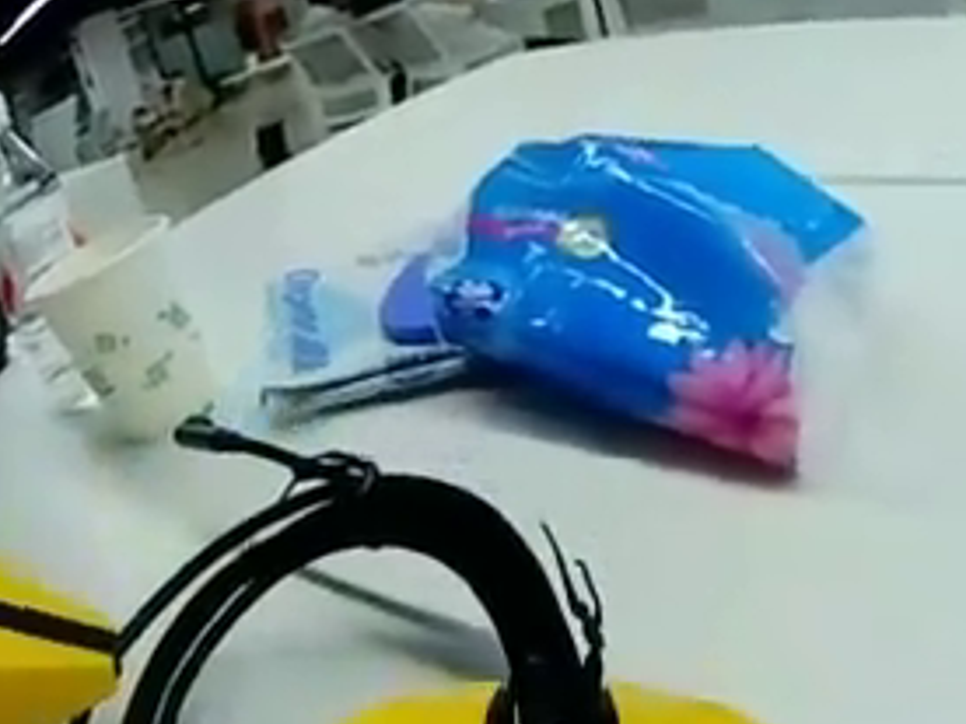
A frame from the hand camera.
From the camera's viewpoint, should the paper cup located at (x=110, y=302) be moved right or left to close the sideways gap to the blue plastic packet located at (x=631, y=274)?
right

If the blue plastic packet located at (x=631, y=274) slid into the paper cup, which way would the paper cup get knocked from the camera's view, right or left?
left

